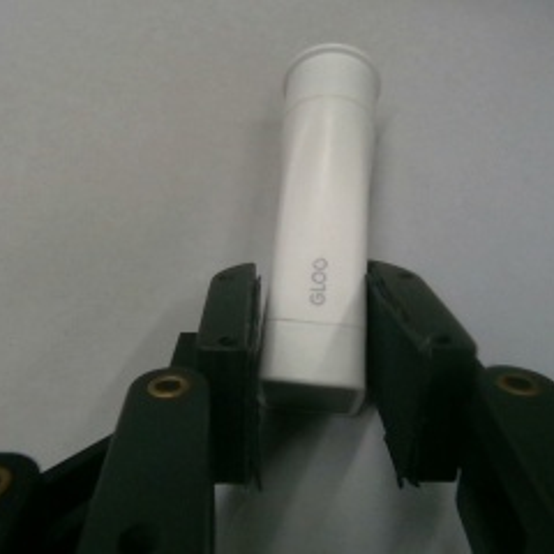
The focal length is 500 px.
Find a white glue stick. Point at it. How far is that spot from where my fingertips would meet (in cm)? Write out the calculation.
Where the fingertips would meet: pixel (304, 305), depth ≈ 11.2 cm
White glue stick: pixel (328, 174), depth ≈ 9.5 cm
Forward = object depth - fingertip depth = 9.5 - 11.2 = -1.7 cm
Right of the fingertips ≈ 0.3 cm
Down from the fingertips ≈ -2.6 cm
Total distance = sqrt(forward^2 + right^2 + down^2) = sqrt((-1.7)^2 + 0.3^2 + (-2.6)^2) = 3.1 cm
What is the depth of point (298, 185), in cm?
9.4
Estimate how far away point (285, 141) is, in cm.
10.3
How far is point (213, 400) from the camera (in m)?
0.073
